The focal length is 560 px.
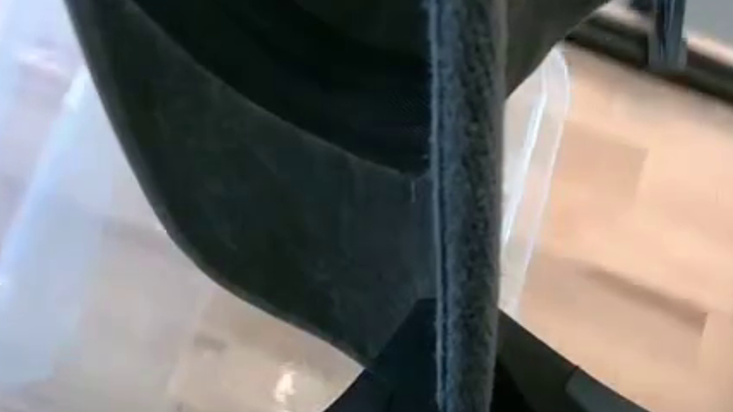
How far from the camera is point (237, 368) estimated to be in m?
0.35

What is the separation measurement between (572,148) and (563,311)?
0.364 ft

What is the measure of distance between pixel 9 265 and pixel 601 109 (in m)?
0.41

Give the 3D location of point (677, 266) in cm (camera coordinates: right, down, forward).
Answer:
(20.4, 4.0, 34.9)

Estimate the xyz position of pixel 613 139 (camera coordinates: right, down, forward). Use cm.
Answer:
(17.0, -4.5, 37.3)

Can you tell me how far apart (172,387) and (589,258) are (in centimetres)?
27.7

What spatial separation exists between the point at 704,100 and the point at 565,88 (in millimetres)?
98

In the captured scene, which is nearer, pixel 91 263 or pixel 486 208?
pixel 486 208

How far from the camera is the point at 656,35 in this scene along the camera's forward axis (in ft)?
1.20

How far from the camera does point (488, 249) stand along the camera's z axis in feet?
0.20

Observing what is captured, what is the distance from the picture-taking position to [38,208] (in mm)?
384

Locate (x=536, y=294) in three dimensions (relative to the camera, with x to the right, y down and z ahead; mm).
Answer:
(110, 57, 351)

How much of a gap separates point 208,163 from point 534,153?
26.8 cm

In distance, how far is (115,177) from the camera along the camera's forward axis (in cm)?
38.6

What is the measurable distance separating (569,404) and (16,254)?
40.1 cm

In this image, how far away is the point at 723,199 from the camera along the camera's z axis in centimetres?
35.7

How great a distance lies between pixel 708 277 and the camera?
0.34 meters

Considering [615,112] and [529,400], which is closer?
[529,400]

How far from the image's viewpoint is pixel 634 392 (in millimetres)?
331

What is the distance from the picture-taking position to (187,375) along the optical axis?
35.0 centimetres
